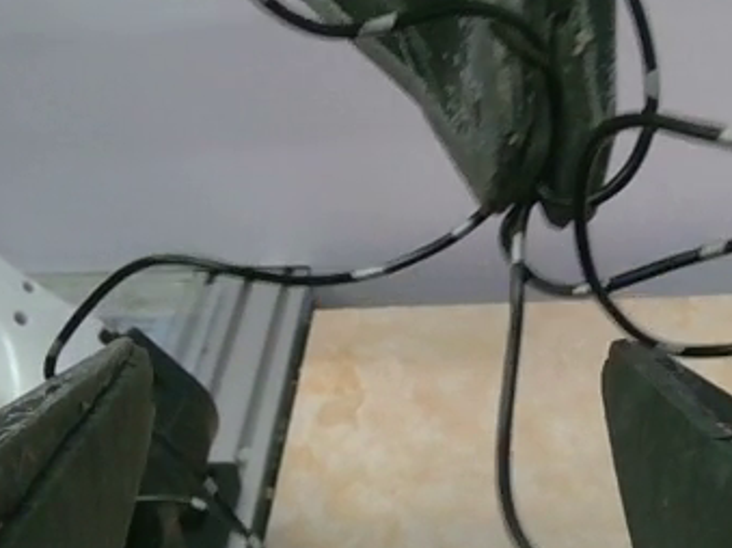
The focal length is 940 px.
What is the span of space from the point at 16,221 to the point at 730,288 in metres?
0.53

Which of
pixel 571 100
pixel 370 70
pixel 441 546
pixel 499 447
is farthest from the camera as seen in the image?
pixel 370 70

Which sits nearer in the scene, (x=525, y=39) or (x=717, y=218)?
(x=525, y=39)

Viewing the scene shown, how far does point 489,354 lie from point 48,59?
1.184ft

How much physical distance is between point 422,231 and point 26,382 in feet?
1.25

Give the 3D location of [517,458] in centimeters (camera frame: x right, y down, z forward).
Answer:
(8.7, 10.5, 53.5)

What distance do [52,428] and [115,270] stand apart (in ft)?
2.11

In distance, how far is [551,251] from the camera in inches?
27.12

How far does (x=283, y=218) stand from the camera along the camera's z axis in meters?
0.70

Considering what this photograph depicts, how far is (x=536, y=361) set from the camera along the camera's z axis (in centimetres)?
60.5

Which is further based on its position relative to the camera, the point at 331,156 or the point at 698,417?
the point at 331,156

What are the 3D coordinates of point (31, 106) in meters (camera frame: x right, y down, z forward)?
(-0.235, -0.119, 0.664)

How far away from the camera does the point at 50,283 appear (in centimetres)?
73.0

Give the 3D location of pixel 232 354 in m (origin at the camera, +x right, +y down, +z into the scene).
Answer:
(-0.090, 0.054, 0.642)

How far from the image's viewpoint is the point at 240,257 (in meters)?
0.72

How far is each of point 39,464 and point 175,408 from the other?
30.5cm

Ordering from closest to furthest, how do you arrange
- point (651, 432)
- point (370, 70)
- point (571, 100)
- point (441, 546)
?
point (571, 100) → point (651, 432) → point (441, 546) → point (370, 70)

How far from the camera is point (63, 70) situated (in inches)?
25.46

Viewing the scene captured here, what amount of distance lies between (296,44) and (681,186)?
287 millimetres

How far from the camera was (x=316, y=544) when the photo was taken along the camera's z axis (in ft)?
1.64

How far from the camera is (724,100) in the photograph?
61.5 cm

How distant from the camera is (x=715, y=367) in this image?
58.1cm

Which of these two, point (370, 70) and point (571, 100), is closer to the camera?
point (571, 100)
